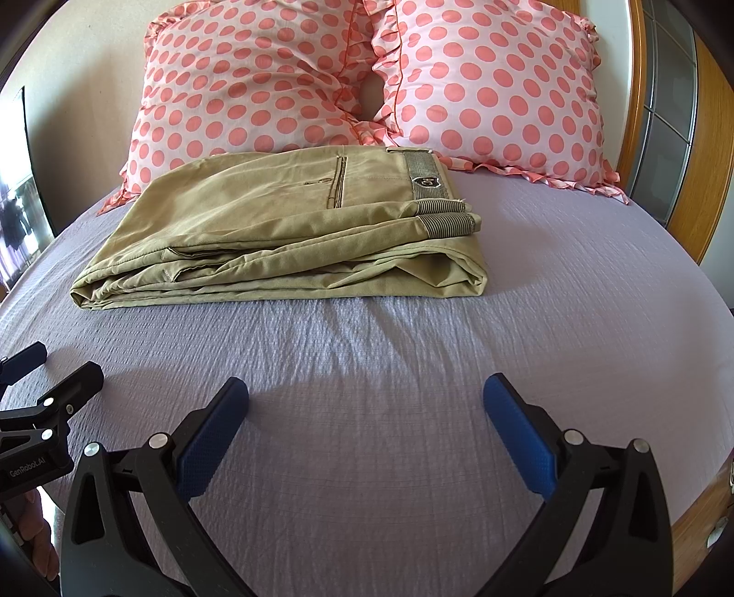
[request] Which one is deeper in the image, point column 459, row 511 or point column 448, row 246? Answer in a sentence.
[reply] Of point column 448, row 246 and point column 459, row 511, the more distant from the viewpoint is point column 448, row 246.
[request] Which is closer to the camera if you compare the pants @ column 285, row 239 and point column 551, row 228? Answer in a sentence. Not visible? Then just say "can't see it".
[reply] In the comparison between the pants @ column 285, row 239 and point column 551, row 228, the closer to the camera is the pants @ column 285, row 239.
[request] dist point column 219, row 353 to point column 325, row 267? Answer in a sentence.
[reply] Measured point to point, point column 219, row 353 and point column 325, row 267 are 75 mm apart.
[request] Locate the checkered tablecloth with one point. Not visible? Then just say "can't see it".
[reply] can't see it
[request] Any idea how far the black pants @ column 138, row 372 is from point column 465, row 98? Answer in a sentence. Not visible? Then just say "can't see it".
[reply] can't see it
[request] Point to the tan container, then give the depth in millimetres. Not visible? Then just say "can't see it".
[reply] can't see it
